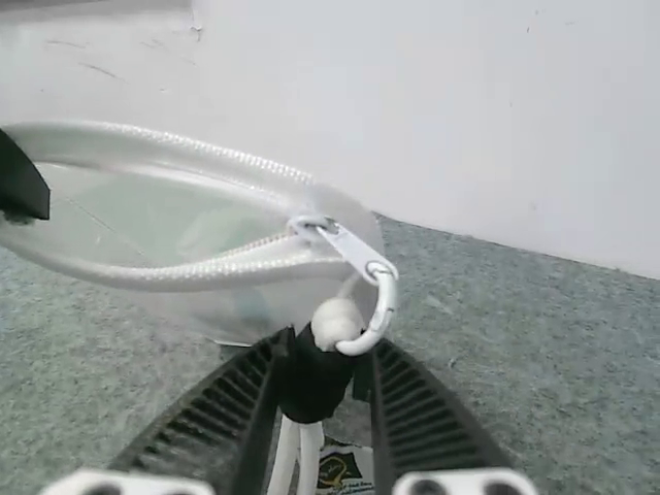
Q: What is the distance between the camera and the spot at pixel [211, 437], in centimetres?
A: Close to 8.6 cm.
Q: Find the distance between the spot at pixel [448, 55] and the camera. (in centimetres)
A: 37.5 cm from the camera.
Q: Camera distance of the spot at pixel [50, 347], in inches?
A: Roughly 12.5 in.
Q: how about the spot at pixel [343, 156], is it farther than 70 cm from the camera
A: no
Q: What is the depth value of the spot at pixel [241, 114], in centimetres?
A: It's roughly 51.7 cm from the lens.
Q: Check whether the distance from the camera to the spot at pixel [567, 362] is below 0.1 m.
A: no
